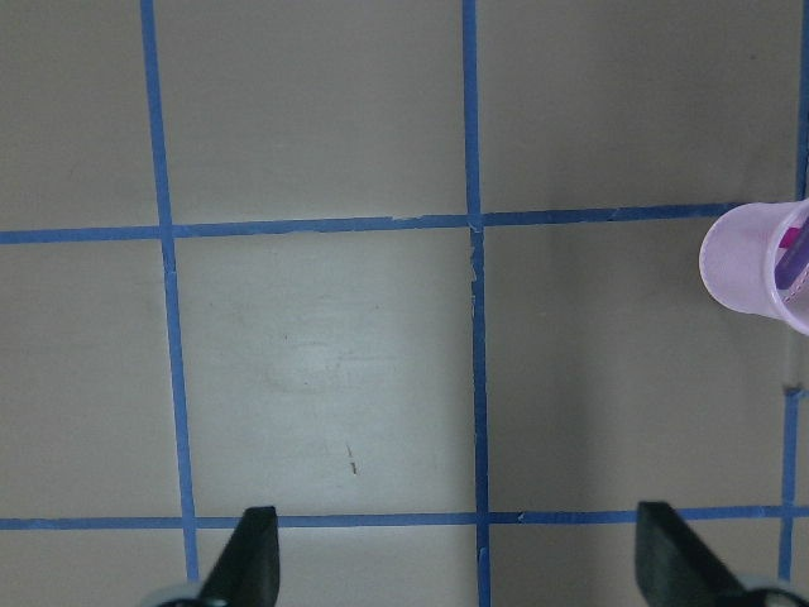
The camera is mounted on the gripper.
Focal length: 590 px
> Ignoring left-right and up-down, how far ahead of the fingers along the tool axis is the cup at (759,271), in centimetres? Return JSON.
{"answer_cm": 20.9}
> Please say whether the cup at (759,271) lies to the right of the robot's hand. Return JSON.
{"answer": true}
